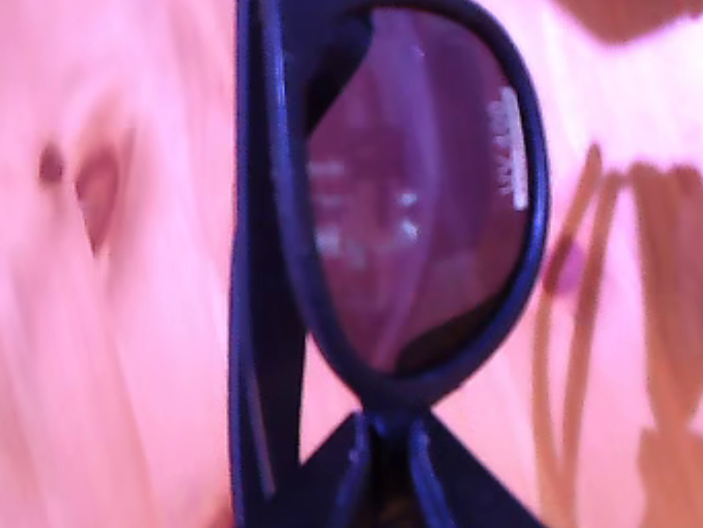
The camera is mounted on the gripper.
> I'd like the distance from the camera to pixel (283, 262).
12.2 cm.
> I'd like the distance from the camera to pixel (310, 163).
11.6 cm.
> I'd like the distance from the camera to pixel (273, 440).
12.3 cm.
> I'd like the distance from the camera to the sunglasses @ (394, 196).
12.1 cm.
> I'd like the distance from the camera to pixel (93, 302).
34.5 cm.
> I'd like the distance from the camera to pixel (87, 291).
34.6 cm.
